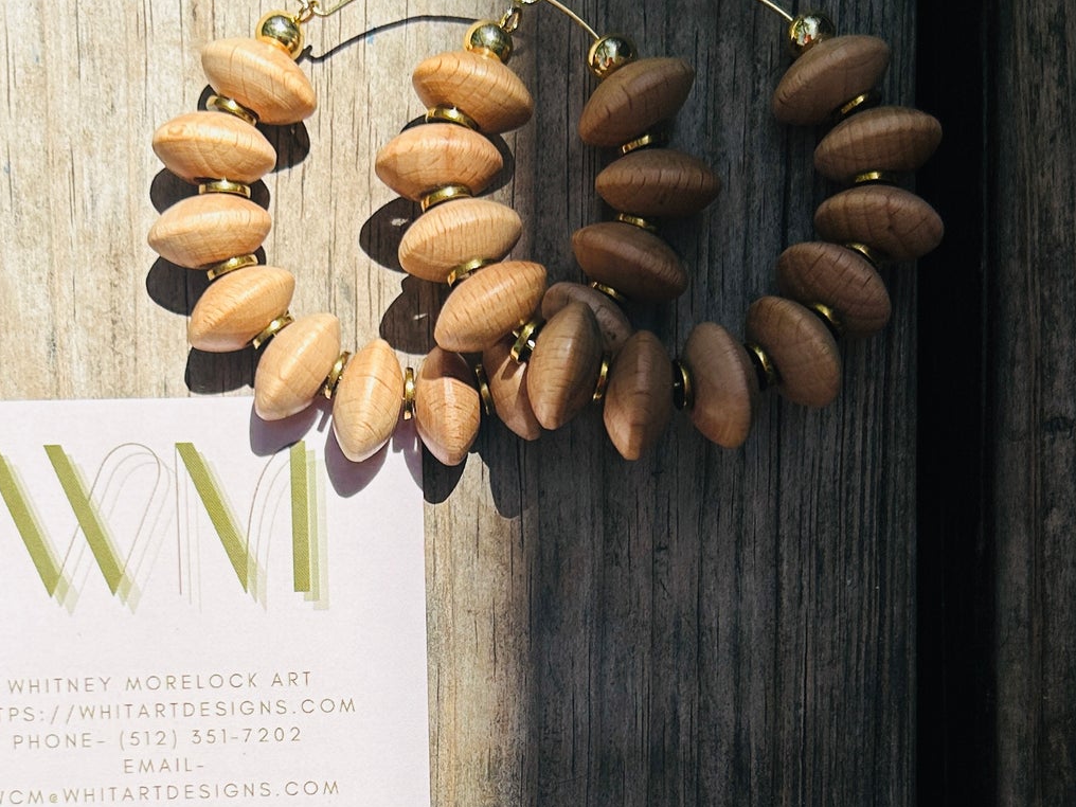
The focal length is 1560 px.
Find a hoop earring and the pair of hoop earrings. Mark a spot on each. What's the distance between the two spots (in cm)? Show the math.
Hoop earring: pixel (424, 250), depth ≈ 18.5 cm
Pair of hoop earrings: pixel (479, 234), depth ≈ 18.6 cm
Gap across the image ≈ 0.7 cm
Depth gap = 18.6 − 18.5 = 0.1 cm
Straight-line distance = √(gap across the image² + depth gap²) = √(0.7² + 0.1²) = 0.7 cm
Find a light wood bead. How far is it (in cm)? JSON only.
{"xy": [437, 160], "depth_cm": 18.7}
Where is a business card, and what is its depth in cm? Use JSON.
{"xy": [161, 656], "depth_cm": 19.6}
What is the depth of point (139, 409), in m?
0.197
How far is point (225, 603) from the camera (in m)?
0.196
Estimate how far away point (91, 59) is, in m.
0.197
